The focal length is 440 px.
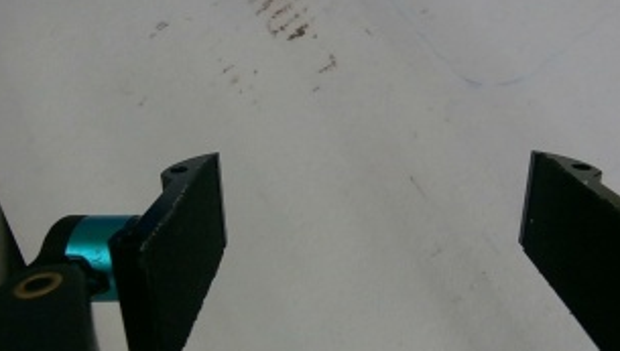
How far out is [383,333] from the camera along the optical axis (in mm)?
251

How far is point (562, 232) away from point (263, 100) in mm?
230

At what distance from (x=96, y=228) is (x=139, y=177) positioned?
0.775 feet

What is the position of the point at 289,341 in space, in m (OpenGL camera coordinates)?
(-0.011, -0.096, -0.260)

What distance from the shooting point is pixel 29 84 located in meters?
0.335

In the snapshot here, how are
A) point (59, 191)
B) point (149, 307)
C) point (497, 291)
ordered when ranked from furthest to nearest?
point (59, 191)
point (497, 291)
point (149, 307)

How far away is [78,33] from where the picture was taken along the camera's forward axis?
335 mm

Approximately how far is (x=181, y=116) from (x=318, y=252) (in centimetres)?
13.1

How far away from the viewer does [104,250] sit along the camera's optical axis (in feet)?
0.245

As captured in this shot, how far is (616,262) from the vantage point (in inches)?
2.84

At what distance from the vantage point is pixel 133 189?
30.0 cm

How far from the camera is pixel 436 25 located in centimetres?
28.1

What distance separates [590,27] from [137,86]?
0.993 feet

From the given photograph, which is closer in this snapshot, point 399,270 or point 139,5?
point 399,270

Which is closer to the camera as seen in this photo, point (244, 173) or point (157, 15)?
point (244, 173)

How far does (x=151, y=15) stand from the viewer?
1.064ft

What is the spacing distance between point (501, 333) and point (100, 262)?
226mm

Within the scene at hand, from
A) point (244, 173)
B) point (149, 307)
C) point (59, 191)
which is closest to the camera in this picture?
point (149, 307)

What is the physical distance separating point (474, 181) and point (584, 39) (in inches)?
4.48

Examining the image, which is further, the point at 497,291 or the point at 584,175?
the point at 497,291

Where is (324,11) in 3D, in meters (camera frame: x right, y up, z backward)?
(0.010, 0.113, -0.298)

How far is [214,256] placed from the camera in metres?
0.097

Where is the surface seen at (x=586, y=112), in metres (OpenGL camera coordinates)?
(0.164, 0.037, -0.253)
